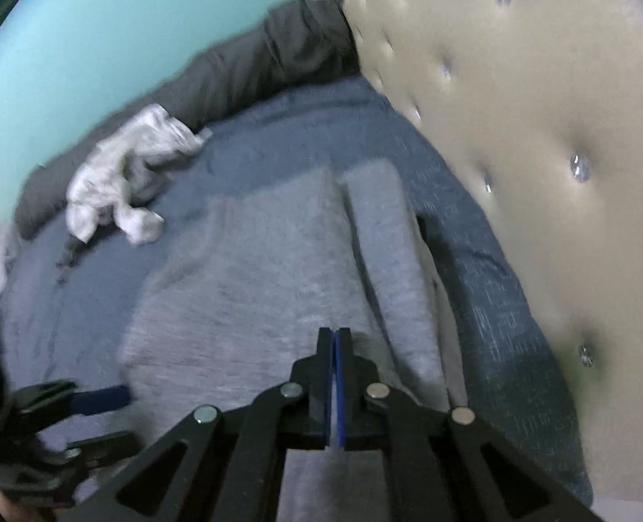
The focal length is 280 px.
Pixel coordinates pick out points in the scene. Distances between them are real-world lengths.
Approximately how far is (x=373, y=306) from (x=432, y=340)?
0.128 ft

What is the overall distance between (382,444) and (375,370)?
0.030 metres

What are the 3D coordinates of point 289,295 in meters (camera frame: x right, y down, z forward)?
(-0.017, 0.019, 0.147)

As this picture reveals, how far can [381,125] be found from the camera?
0.416 meters

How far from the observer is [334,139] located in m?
0.440

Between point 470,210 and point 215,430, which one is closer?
point 215,430

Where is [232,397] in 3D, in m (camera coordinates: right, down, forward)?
(-0.045, 0.068, 0.121)

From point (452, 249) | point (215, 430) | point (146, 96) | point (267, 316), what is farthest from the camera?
point (146, 96)

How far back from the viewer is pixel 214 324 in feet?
0.493

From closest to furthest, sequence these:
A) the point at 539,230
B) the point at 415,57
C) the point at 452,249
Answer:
the point at 539,230, the point at 452,249, the point at 415,57

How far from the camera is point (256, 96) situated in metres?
0.652

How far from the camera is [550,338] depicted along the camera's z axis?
16.9 centimetres

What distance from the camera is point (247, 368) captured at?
0.128m

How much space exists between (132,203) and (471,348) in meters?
0.684

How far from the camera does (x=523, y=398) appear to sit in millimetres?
149

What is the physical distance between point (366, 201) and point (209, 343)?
14.2 centimetres

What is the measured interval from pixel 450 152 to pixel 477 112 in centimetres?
9.5

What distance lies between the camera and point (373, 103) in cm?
47.5

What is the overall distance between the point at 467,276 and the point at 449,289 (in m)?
0.022

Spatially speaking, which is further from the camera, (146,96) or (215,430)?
(146,96)

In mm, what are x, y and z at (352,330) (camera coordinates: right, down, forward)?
(14, 31, 121)

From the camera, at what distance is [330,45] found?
20.15 inches

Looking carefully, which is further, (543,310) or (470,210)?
(470,210)
